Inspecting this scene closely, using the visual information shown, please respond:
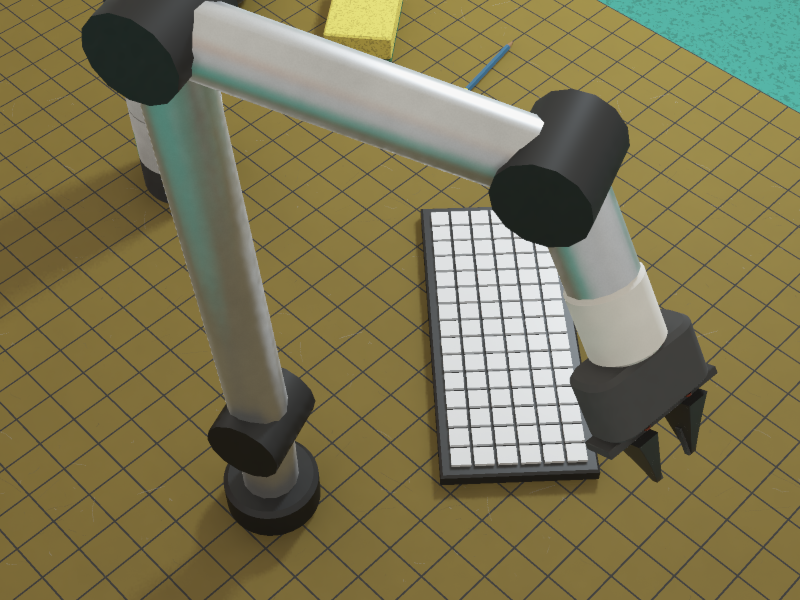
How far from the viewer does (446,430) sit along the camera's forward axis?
1027 millimetres

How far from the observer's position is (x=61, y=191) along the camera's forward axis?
48.19 inches

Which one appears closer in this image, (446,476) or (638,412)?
(638,412)

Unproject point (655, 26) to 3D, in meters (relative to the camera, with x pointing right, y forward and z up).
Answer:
(0.521, 2.518, 0.558)

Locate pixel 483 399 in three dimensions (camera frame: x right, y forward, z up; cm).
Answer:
(7.1, 104.3, -8.4)

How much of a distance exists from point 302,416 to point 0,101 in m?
0.61

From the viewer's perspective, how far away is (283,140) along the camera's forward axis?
49.97 inches

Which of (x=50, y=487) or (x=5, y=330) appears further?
(x=5, y=330)

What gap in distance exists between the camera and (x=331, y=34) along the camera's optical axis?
132.3 centimetres

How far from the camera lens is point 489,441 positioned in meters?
1.02

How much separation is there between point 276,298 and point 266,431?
10.67 inches

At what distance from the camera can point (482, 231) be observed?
116.5 cm

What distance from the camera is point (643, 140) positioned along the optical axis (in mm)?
1268

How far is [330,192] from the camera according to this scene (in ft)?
4.01

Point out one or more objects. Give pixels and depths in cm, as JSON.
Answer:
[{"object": "keyboard", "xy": [500, 355], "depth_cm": 107.2}]

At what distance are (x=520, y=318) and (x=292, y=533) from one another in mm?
281

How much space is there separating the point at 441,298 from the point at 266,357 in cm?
30.5

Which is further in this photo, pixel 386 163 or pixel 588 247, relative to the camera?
pixel 386 163
